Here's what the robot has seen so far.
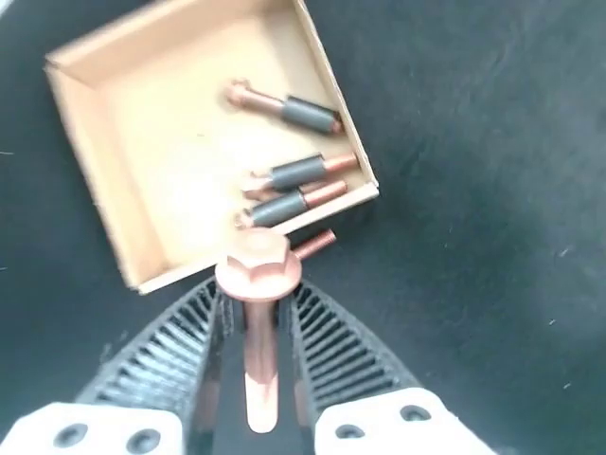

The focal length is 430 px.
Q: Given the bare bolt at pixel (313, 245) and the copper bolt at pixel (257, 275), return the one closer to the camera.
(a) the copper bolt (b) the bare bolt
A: (a) the copper bolt
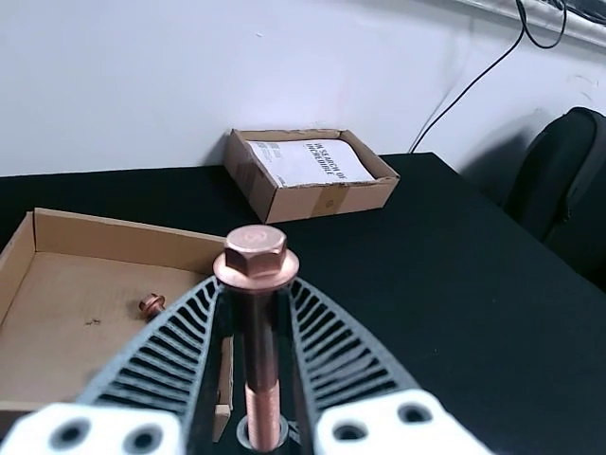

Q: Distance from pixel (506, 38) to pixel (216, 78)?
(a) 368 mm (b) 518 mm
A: (b) 518 mm
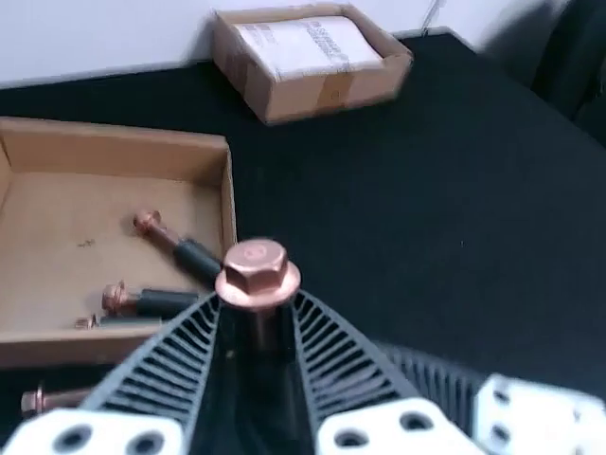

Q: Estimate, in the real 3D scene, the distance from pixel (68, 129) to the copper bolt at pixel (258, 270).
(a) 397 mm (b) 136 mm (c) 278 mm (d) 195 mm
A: (c) 278 mm
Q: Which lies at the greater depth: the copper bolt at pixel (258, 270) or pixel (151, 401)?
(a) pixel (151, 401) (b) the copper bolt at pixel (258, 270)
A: (b) the copper bolt at pixel (258, 270)
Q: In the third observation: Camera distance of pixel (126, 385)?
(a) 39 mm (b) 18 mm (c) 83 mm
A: (c) 83 mm
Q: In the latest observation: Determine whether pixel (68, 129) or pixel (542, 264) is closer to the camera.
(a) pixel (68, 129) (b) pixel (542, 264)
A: (a) pixel (68, 129)
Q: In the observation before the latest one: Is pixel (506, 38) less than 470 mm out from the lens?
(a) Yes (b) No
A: (b) No
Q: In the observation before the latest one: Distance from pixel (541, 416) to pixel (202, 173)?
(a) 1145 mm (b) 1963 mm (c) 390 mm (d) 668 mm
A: (c) 390 mm
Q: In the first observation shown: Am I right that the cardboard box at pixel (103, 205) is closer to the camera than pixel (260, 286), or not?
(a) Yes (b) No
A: (b) No
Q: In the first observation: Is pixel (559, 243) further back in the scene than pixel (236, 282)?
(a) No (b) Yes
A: (b) Yes
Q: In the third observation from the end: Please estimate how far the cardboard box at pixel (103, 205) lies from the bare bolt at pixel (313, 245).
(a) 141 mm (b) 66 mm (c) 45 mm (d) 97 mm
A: (a) 141 mm
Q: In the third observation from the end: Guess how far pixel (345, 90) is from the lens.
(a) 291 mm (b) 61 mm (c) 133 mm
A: (a) 291 mm
